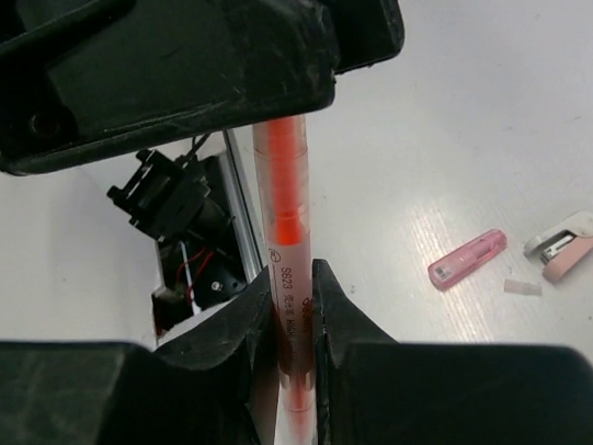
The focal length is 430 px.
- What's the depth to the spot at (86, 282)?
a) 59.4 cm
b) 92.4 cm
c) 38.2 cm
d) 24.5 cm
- a) 59.4 cm
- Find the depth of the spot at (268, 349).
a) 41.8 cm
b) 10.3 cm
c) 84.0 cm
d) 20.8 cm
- b) 10.3 cm
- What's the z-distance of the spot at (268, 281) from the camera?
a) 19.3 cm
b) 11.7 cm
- b) 11.7 cm
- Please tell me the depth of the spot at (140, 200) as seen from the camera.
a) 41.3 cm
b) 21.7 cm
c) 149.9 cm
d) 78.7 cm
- a) 41.3 cm
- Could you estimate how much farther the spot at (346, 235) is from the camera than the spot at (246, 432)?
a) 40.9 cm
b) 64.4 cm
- a) 40.9 cm
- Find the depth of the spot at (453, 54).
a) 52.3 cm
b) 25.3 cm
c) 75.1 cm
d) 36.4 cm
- a) 52.3 cm
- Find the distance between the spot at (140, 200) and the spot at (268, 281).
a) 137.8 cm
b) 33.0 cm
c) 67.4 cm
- b) 33.0 cm
